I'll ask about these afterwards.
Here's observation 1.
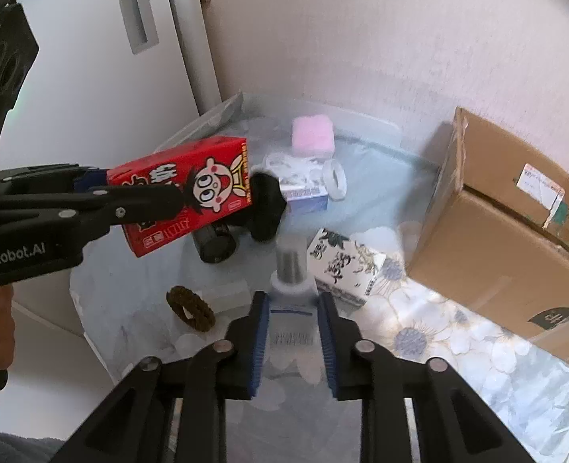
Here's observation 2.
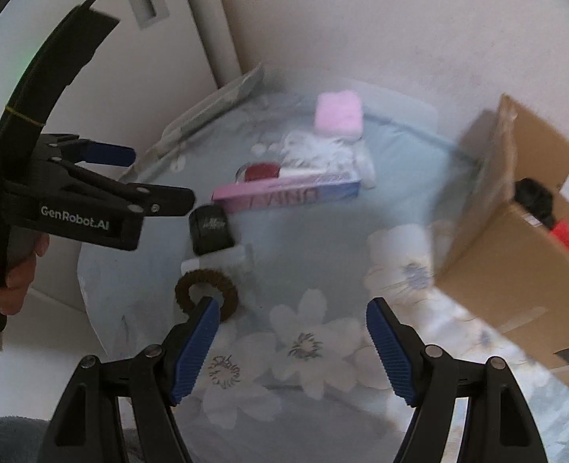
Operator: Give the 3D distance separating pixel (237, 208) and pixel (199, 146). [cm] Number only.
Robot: 12.7
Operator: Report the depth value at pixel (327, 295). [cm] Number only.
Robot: 17.0
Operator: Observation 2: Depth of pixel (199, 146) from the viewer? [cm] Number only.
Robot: 28.4
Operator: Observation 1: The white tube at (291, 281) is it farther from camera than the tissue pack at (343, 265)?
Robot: No.
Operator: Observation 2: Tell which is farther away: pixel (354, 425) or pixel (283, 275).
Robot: pixel (283, 275)
